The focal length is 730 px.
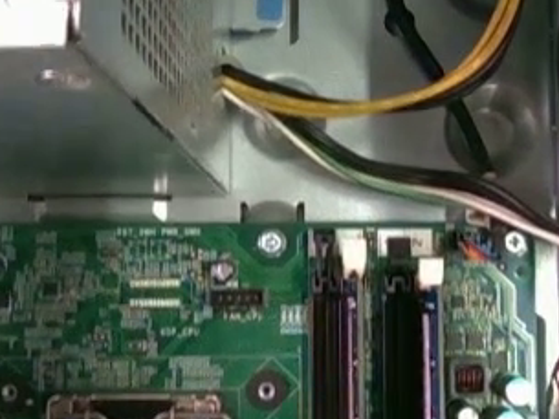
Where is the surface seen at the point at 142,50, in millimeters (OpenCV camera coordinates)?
(-20, -24, 109)

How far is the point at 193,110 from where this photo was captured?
15.7 centimetres

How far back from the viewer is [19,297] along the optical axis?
21.8cm

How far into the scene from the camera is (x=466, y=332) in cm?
21.1

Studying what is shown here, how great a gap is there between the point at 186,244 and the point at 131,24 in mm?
120

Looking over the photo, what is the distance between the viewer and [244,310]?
21.5 centimetres

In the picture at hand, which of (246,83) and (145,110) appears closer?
(145,110)

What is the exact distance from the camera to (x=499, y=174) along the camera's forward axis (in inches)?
8.89

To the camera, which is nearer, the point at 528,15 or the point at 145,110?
the point at 145,110

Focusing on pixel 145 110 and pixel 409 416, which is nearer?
pixel 145 110

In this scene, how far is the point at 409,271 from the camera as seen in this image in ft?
0.669

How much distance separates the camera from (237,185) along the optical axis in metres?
0.228

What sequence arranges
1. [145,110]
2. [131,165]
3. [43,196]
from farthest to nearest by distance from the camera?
[43,196]
[131,165]
[145,110]

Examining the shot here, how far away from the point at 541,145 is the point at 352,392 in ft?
0.320

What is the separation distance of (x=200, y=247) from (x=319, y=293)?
38mm

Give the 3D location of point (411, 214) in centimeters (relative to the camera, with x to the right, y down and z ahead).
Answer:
(4.1, 0.2, 22.2)

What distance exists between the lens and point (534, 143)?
226 mm

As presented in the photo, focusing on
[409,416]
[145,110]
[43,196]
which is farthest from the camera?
[43,196]

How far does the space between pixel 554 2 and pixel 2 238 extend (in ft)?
0.604

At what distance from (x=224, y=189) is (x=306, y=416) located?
0.232 ft

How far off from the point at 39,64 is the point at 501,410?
166 mm

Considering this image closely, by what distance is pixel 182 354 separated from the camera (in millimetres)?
214

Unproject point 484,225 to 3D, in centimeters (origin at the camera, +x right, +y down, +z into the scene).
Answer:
(6.1, 0.5, 21.2)
